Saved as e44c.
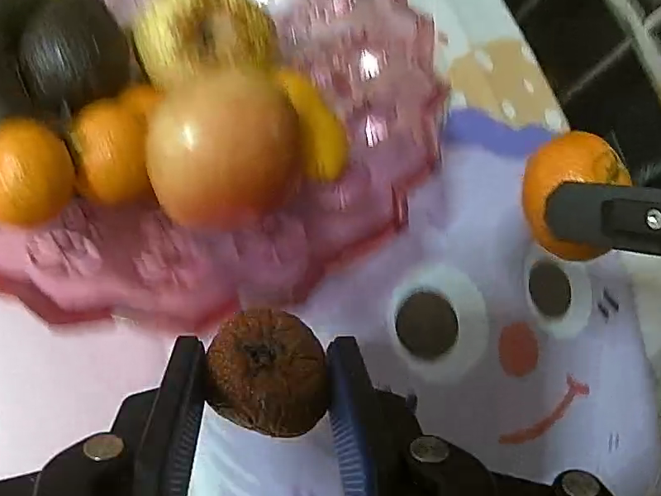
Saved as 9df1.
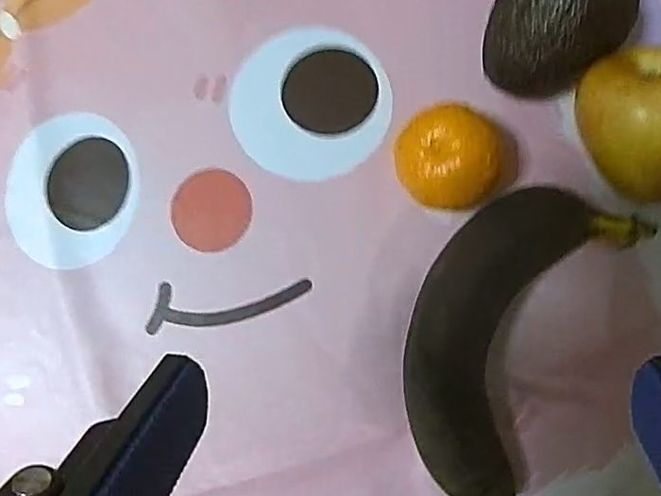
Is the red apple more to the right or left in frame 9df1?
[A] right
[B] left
A

